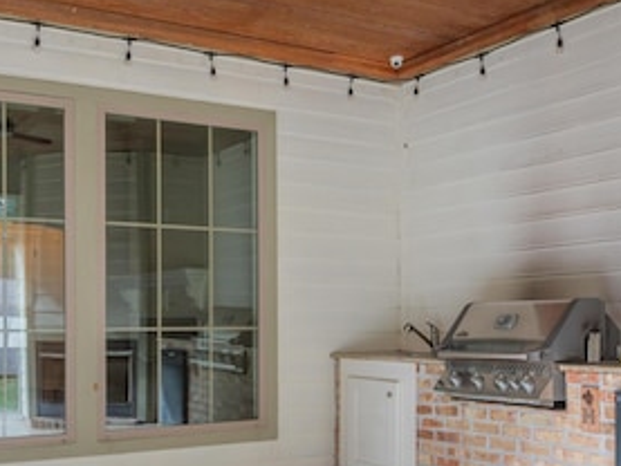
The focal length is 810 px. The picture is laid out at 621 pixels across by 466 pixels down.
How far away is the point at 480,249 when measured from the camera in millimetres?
5661

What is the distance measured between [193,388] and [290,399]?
2.42ft

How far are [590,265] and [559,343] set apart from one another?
0.78m

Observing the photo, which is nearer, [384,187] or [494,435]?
[494,435]

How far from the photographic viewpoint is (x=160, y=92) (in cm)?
523

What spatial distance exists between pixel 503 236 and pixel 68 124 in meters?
2.86

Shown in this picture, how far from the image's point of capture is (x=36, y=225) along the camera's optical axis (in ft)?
15.2

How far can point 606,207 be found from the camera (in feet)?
16.3

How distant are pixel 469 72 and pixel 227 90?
1653mm

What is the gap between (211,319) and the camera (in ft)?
17.5

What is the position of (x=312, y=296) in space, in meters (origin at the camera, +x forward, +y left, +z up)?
(5.75, 0.00, -0.45)

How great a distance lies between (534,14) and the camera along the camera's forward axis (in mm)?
5296

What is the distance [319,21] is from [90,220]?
1.86 m

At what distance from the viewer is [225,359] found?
17.6 feet

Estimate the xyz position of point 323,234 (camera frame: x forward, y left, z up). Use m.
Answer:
(5.86, -0.08, -0.02)

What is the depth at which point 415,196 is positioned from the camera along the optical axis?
20.3ft

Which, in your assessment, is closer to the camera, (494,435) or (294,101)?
(494,435)

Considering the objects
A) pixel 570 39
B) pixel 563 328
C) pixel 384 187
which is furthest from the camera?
pixel 384 187

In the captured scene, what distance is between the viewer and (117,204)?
4.97 metres

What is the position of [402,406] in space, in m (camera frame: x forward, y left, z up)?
(5.24, -0.57, -1.11)

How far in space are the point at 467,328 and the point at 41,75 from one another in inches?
115

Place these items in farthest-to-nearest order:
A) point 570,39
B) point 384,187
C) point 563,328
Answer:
point 384,187 > point 570,39 > point 563,328

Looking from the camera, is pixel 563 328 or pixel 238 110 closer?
pixel 563 328
